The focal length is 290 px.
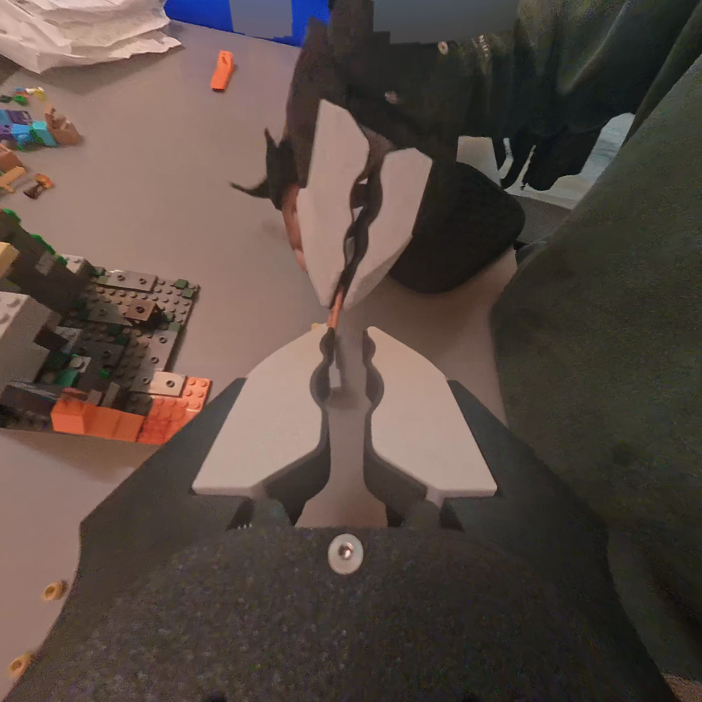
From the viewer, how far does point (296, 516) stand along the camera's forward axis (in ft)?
0.606

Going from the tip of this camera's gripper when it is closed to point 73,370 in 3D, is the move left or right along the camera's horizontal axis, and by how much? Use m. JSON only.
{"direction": "left", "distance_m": 0.129}

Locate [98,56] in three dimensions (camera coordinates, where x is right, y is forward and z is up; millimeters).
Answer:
(-288, 336, 336)

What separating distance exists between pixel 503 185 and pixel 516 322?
0.953m

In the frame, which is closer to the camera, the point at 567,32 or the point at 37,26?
the point at 567,32

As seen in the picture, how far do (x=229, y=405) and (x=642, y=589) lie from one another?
0.253m

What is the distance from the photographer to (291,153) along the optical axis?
14.5 cm

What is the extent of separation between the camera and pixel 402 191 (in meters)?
0.153

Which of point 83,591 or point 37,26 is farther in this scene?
point 37,26

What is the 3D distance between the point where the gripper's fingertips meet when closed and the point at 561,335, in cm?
15.7

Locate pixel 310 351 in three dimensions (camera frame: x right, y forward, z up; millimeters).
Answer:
(-14, 106, 0)

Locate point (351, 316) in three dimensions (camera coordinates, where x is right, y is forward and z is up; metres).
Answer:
(0.000, 0.258, 0.031)

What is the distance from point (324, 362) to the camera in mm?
101

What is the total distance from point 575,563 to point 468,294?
263 millimetres

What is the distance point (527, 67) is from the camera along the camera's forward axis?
9.57 inches

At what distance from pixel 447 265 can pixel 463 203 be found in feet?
0.292

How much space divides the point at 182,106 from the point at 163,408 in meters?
0.362

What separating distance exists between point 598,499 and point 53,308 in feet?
1.220

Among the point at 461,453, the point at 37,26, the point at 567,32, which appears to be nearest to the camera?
the point at 461,453

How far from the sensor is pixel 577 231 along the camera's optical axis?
203mm

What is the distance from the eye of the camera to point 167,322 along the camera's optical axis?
22.8 cm

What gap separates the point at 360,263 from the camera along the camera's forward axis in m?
0.148

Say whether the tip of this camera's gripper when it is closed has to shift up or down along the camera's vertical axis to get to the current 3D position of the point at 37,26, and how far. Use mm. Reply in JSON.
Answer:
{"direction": "up", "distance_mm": 321}

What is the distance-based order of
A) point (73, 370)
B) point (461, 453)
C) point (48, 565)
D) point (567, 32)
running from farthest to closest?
1. point (567, 32)
2. point (48, 565)
3. point (73, 370)
4. point (461, 453)

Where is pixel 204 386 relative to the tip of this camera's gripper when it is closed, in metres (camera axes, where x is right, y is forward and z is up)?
(-0.104, 0.069, -0.035)

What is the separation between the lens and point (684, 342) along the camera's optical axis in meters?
0.138

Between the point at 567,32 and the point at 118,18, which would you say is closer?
the point at 567,32
